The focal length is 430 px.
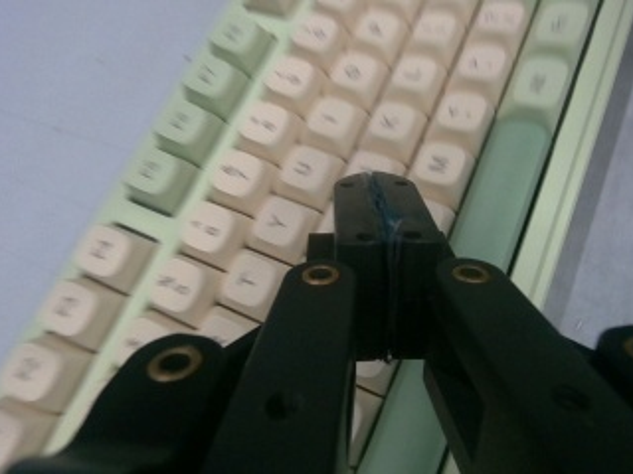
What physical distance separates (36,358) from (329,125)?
0.108m

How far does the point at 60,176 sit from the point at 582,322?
0.220m

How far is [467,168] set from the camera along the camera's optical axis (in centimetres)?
12.3

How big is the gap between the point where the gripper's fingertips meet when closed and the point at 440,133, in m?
0.041

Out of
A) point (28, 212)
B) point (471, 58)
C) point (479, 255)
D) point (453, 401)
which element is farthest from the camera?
point (28, 212)

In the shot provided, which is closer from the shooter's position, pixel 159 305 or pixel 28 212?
pixel 159 305

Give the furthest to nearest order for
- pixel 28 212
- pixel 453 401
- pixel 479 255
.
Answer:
pixel 28 212 > pixel 479 255 > pixel 453 401

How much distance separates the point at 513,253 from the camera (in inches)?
4.61

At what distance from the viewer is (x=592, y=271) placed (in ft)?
0.417

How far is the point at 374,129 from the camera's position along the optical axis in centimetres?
13.2

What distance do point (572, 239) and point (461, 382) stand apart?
8.5 cm

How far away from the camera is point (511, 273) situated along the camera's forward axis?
0.376ft

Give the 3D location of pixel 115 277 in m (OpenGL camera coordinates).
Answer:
(-0.060, -0.012, -0.132)

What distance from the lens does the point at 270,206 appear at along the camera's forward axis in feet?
0.427

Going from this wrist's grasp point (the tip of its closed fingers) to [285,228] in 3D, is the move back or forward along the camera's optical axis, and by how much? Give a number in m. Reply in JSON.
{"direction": "forward", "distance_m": 0.020}

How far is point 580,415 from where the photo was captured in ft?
0.157

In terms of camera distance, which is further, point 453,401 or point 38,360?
point 38,360

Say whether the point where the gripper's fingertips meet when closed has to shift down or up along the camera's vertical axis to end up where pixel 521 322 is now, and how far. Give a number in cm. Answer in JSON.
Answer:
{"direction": "down", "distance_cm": 1.8}

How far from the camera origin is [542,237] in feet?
0.379

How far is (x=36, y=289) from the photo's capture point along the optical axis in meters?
0.186

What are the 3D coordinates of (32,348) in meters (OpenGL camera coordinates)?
(-0.080, -0.032, -0.127)

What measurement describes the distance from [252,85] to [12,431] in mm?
125

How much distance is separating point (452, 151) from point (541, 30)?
52mm

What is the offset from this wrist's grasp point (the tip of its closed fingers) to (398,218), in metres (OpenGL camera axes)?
(0.005, 0.000, 0.017)

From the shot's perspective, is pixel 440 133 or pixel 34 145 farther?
pixel 34 145

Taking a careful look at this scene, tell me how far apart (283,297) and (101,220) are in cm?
9.9

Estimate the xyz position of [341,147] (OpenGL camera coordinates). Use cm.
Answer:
(0.8, 2.8, -13.4)
